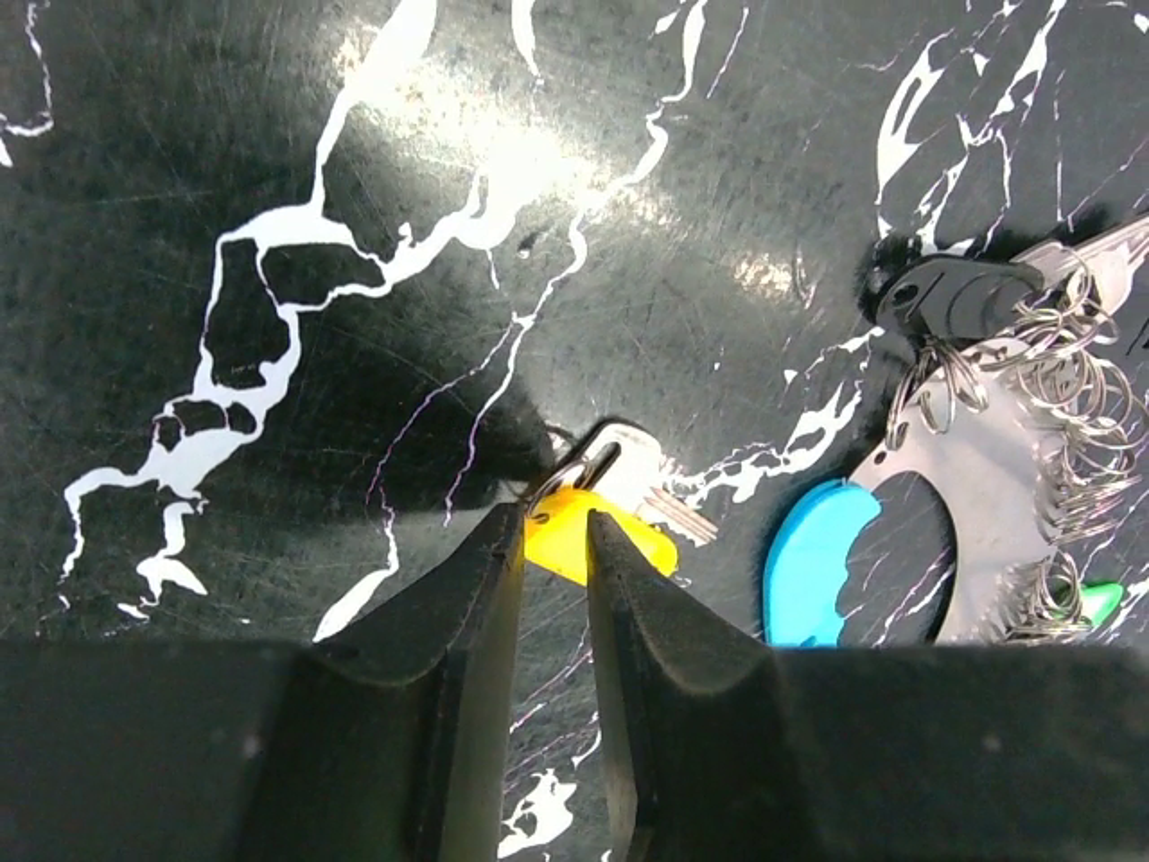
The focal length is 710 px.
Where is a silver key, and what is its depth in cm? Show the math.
Position in the image: (620, 458)
Endpoints: (633, 512), (660, 443)
Size in the image = sqrt((660 - 633)**2 + (512 - 443)**2) = 74 px
True size ~ 1.8 cm
Distance = focal length * true size / size in the image = 710 * 1.8 / 74 = 17.3 cm
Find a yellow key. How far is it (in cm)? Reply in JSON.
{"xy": [557, 525], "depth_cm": 15.9}
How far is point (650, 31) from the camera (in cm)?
11.8
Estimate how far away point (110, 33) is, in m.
0.093
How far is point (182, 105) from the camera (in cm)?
10.0
